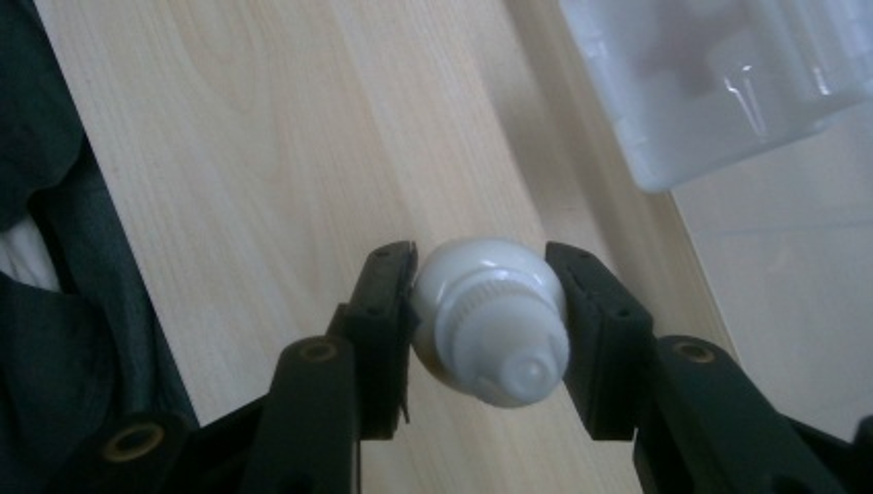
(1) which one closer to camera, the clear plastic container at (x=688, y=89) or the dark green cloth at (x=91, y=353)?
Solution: the clear plastic container
